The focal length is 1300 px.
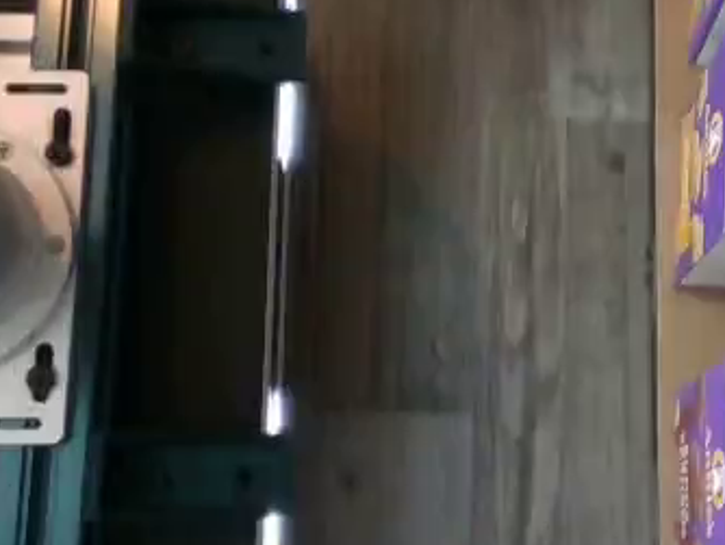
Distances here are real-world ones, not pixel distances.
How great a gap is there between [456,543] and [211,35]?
474mm

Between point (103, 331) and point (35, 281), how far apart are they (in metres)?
0.04

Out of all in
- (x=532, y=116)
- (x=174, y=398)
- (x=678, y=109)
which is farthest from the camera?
(x=532, y=116)

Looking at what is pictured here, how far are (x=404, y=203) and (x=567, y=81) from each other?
17.3 cm

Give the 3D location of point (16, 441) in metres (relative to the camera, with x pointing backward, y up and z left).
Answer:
(-0.654, -0.080, 0.163)

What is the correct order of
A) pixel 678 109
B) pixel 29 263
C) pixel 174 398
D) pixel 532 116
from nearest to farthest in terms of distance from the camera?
pixel 29 263
pixel 174 398
pixel 678 109
pixel 532 116

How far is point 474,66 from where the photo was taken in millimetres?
1098

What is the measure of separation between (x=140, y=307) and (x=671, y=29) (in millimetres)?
510

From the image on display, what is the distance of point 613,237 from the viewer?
3.472 ft

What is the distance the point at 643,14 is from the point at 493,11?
129 mm

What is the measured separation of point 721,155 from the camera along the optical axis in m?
0.81

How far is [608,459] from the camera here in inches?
40.35

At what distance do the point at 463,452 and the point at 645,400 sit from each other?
15.1 centimetres

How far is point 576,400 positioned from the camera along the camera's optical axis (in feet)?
3.40

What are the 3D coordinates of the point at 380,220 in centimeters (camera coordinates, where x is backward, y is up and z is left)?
(-107.6, 4.3, -1.5)

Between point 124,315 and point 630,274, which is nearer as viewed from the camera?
point 124,315

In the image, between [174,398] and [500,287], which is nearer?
[174,398]

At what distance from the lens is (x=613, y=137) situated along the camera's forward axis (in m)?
1.07

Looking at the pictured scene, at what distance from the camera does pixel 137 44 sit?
722 millimetres

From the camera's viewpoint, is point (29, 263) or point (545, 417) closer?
point (29, 263)

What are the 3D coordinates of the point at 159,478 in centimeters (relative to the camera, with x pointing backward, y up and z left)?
(-69.0, -10.4, 10.2)

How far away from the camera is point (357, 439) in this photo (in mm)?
1044

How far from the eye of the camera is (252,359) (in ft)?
2.38
